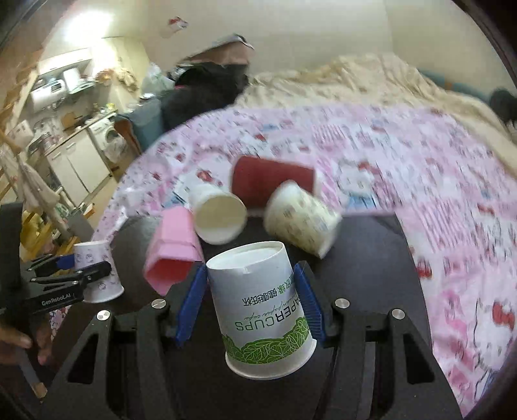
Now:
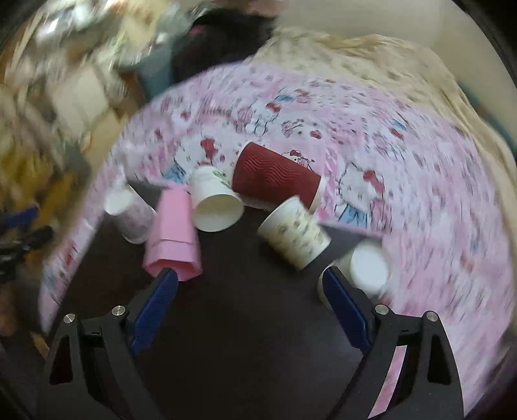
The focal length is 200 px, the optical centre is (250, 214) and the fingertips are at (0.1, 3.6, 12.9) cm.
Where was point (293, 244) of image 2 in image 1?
[304, 225]
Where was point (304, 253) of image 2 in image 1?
[319, 233]
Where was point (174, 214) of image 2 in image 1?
[174, 221]
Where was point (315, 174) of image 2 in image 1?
[310, 169]
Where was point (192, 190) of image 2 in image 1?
[192, 203]
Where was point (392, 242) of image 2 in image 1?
[407, 212]
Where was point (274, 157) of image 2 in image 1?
[268, 163]
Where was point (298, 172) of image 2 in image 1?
[293, 169]
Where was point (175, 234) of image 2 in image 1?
[175, 236]
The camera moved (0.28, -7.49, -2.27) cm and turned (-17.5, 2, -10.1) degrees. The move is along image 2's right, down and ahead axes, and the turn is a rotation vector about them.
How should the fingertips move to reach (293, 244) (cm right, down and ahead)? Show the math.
In image 1: (304, 225)
Lens distortion: small
Without the rotation = (304, 225) rotated by (17.5, -2, 10.1) degrees = (300, 172)
Parallax in y = 172 - 244 = -72 px
Pixels from centre = 172 - 214 = -42 px
Depth = (focal length * move down - pixels from centre * move ahead) / parallax = (200 * (-7.49) - (-42) * (-2.27)) / (-72) = (-1498 - 95.34) / (-72) = -1593.34 / (-72) = 22.1 cm
Right of the camera = (x - centre x) * depth / focal length = (293 - 250) * 22.1 / 200 = 4.8 cm
Down from the camera = (y - centre y) * depth / focal length = (244 - 214) * 22.1 / 200 = 3.3 cm
Offset = (right, down, depth) - fingertips = (4.8, 3.3, 22.1) - (0.1, 3.6, 12.9) = (4.7, -0.3, 9.2) cm
Would the fingertips close on that exact spot? no
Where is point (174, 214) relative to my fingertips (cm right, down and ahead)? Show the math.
In image 1: (174, 221)
Lens distortion: small
Without the rotation = (174, 221) rotated by (17.5, -2, 10.1) degrees = (168, 143)
Parallax in y = 143 - 214 = -71 px
Pixels from centre = 143 - 214 = -71 px
Depth = (focal length * move down - pixels from centre * move ahead) / parallax = (200 * (-7.49) - (-71) * (-2.27)) / (-71) = (-1498 - 161.17) / (-71) = -1659.17 / (-71) = 23.4 cm
Right of the camera ≈ -9.4 cm
Down from the camera ≈ 0.0 cm
Offset = (right, down, depth) - fingertips = (-9.4, 0.0, 23.4) - (0.1, 3.6, 12.9) = (-9.5, -3.6, 10.5) cm
Would the fingertips close on that exact spot? no
